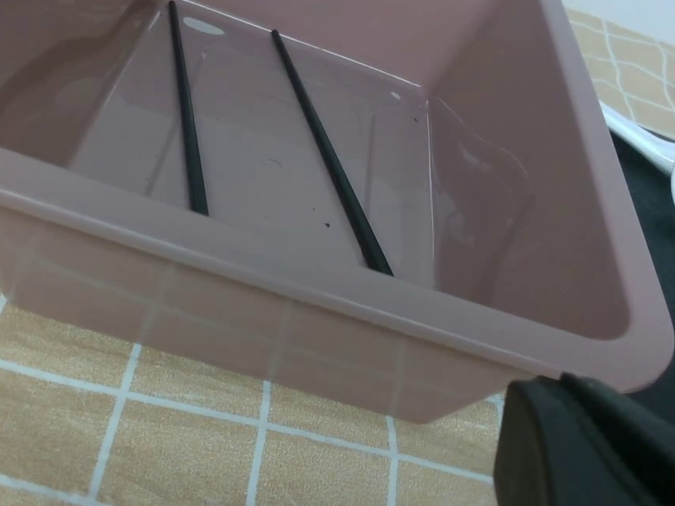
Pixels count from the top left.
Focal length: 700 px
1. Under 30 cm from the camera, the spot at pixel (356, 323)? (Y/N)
Y
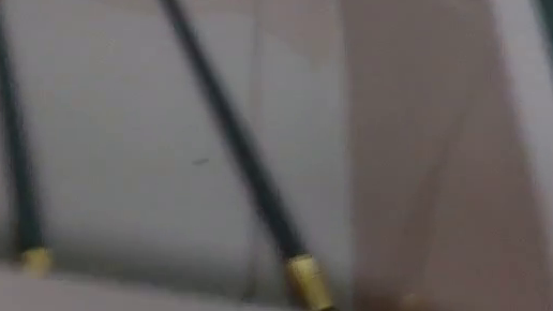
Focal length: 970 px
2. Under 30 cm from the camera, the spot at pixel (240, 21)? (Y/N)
N
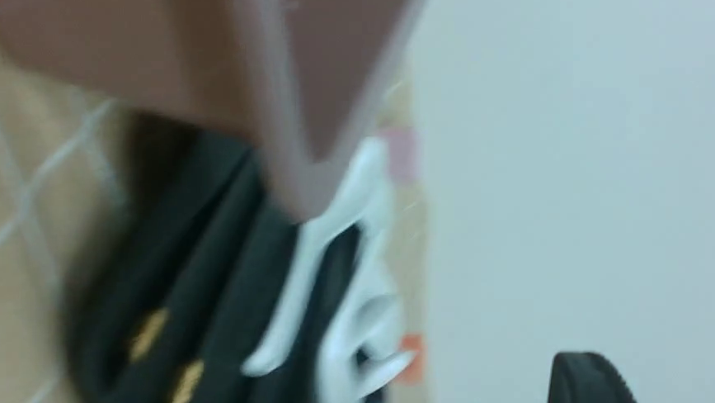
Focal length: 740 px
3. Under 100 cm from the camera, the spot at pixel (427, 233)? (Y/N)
Y
